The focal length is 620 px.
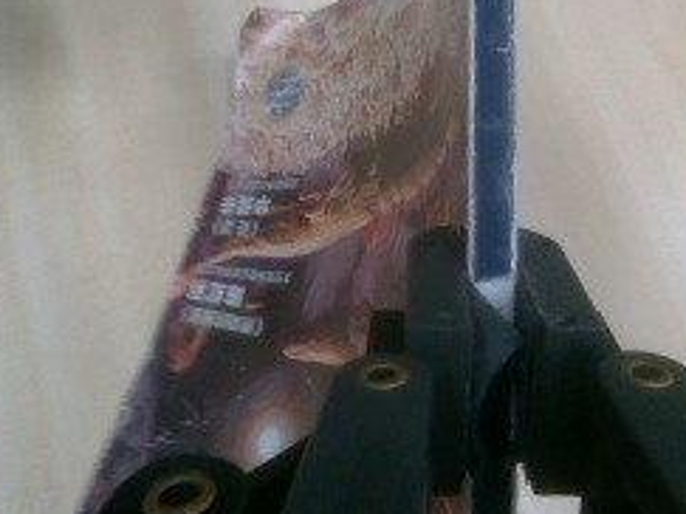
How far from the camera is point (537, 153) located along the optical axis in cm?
27.7

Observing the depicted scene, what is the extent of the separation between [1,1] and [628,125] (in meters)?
0.28

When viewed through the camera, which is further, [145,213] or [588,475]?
[145,213]

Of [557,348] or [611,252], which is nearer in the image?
[557,348]

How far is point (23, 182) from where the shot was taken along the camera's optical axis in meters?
0.25

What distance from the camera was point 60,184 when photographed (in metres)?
0.25

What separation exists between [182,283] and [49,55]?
11.2cm

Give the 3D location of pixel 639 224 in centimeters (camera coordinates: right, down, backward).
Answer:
(13.9, -1.5, -27.3)

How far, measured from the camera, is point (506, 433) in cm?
8.1

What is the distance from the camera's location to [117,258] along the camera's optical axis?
9.50 inches

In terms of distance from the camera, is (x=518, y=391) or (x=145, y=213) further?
(x=145, y=213)

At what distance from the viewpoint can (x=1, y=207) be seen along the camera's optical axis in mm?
243

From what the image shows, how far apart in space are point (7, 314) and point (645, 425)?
8.90 inches

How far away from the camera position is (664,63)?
299mm

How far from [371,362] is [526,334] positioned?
0.073 ft

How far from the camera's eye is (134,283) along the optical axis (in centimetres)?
23.9

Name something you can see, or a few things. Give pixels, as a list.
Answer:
- cover (345, 179)

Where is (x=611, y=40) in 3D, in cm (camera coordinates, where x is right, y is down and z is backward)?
(13.9, -11.2, -29.9)
